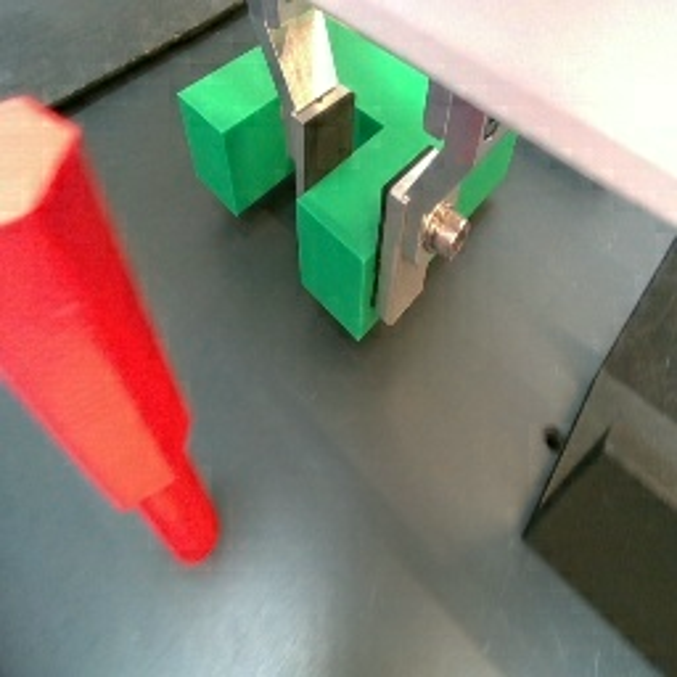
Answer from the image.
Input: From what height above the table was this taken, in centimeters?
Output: approximately 13.0 centimetres
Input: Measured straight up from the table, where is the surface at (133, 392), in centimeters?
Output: approximately 7.1 centimetres
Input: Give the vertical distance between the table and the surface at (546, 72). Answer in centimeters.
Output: approximately 9.8 centimetres
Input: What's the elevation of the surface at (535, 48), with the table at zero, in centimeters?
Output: approximately 10.0 centimetres
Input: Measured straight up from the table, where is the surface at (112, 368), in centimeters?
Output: approximately 7.8 centimetres
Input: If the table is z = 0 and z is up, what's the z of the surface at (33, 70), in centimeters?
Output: approximately 1.9 centimetres
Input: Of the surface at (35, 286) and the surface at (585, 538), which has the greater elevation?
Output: the surface at (35, 286)
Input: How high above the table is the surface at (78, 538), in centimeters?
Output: approximately 0.0 centimetres
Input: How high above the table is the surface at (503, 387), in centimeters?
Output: approximately 0.0 centimetres
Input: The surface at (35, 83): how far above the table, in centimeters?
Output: approximately 1.6 centimetres
